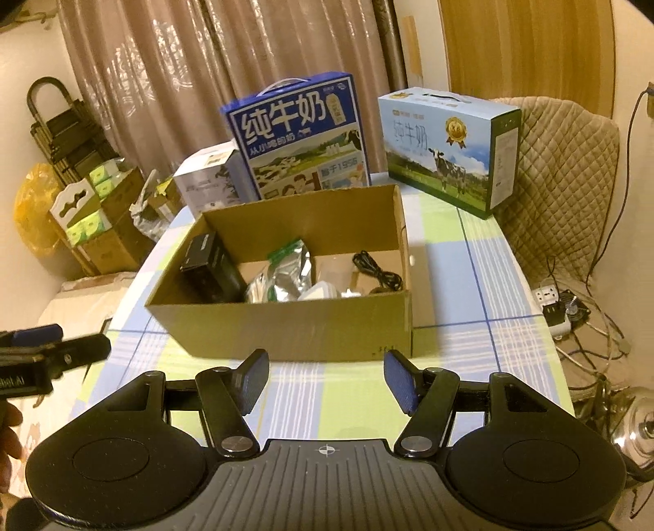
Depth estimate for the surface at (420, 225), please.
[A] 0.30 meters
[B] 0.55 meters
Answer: [B]
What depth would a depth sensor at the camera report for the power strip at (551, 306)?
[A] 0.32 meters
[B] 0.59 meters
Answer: [B]
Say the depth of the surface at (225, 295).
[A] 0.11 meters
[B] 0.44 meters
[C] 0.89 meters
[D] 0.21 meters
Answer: [B]
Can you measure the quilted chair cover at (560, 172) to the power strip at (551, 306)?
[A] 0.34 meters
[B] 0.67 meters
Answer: [A]
